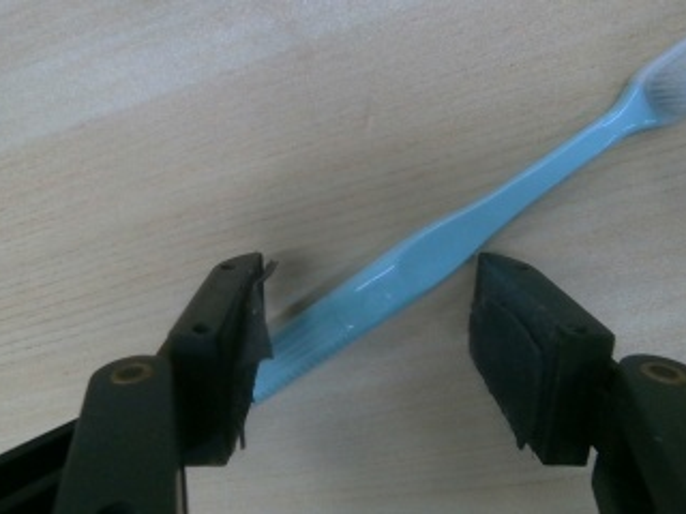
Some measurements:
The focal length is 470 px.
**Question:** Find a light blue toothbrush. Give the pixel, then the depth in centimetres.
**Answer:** column 431, row 258, 10.9 centimetres

